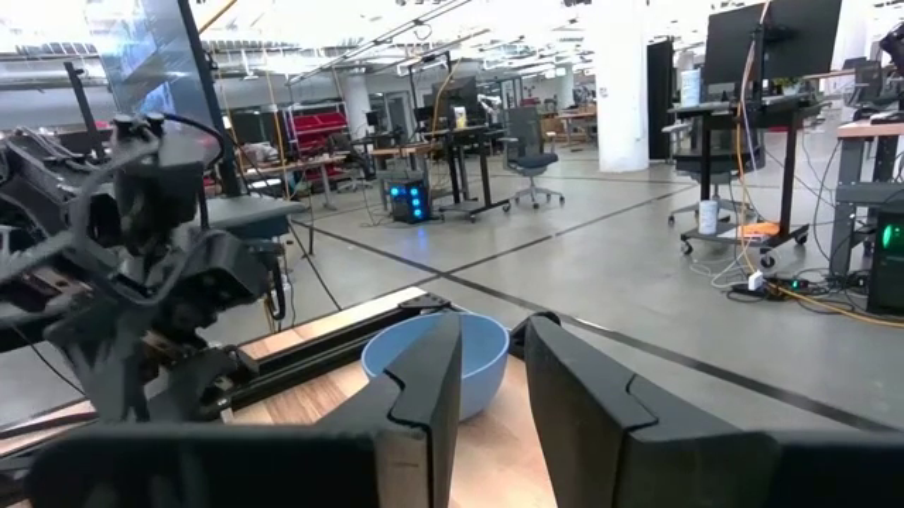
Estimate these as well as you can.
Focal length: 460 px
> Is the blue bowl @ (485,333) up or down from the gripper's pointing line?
Go down.
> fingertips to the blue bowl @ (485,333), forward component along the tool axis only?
33.7 centimeters in the pointing direction.
